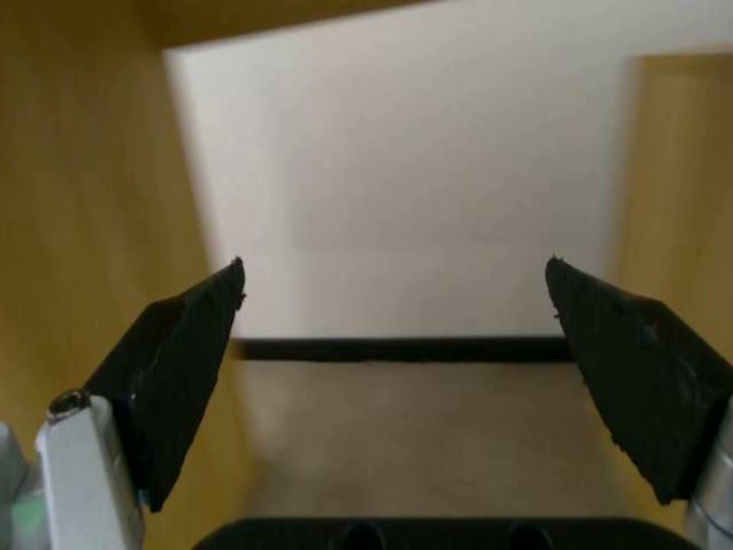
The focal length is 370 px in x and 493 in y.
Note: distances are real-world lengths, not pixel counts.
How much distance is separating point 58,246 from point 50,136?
0.077 meters

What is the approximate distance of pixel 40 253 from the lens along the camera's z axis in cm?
33.2

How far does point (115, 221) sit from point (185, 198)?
0.398 feet

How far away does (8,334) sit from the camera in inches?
12.14

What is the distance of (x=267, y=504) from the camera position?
1.988 feet

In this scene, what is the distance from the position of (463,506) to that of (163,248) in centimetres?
52.0

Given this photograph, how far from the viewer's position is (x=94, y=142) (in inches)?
15.13

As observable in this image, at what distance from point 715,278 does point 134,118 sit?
0.634 m

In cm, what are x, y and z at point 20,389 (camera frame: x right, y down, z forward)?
(-30.0, 7.5, 31.6)

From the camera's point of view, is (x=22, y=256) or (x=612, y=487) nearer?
(x=22, y=256)

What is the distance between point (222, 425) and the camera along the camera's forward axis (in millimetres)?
620

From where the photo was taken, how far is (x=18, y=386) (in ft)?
1.033

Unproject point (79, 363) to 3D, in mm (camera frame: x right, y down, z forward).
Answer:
(-290, 68, 368)

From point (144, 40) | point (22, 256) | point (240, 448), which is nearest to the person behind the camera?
point (22, 256)

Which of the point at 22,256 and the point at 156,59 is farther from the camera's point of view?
the point at 156,59

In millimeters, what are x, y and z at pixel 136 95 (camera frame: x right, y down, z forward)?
(-277, -159, 437)

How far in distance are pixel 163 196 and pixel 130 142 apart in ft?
0.223

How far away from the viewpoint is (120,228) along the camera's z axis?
0.417 m

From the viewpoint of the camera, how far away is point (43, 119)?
336 millimetres

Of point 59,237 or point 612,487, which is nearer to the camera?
point 59,237

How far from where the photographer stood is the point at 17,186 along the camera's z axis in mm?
314

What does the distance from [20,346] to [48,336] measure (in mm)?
23

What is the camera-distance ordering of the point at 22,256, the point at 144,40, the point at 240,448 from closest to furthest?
1. the point at 22,256
2. the point at 144,40
3. the point at 240,448
